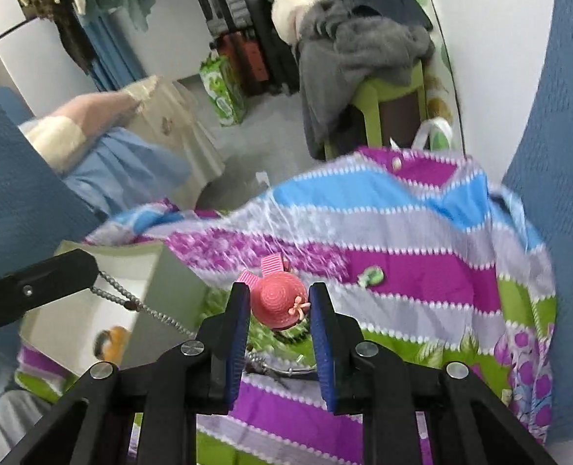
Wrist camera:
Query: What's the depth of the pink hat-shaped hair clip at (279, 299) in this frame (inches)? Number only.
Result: 4.7
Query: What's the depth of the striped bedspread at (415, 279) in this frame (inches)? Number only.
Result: 13.1
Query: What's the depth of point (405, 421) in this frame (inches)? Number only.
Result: 2.1
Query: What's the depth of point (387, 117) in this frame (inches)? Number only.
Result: 27.1
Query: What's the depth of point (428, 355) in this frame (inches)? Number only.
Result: 10.8
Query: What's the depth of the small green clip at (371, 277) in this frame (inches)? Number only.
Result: 13.7
